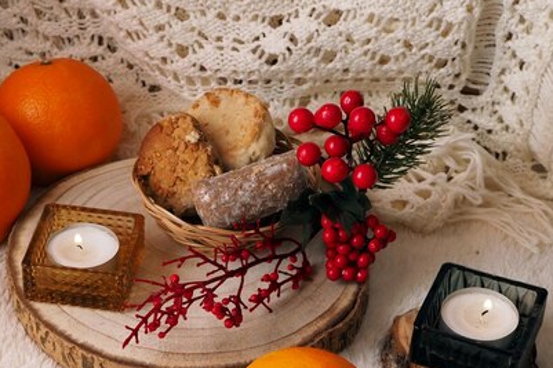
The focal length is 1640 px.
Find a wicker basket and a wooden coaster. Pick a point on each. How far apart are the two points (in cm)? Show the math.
Wicker basket: pixel (210, 232), depth: about 94.3 cm
Wooden coaster: pixel (189, 343), depth: about 90.7 cm
Difference across the image: about 6.5 cm
Depth difference = 94.3 - 90.7 = 3.6 cm
Distance = sqrt(difference across the image^2 + depth difference^2) = sqrt(6.5^2 + 3.6^2) = 7.4 cm
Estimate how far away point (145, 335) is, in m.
0.91
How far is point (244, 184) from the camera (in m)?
0.93
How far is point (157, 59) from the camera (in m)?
1.11
